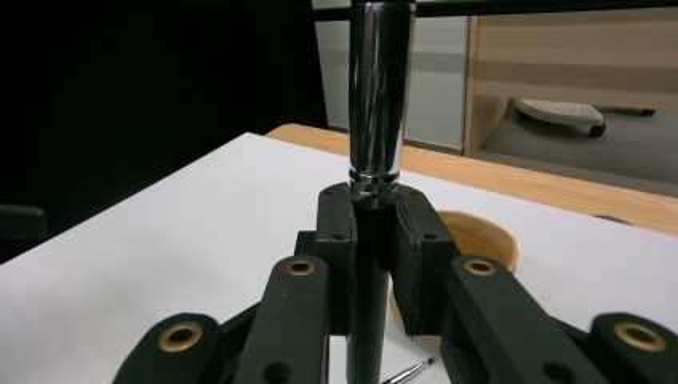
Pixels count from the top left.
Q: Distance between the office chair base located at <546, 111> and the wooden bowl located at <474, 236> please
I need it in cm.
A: 171.3
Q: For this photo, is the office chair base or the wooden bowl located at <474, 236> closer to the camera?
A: wooden bowl
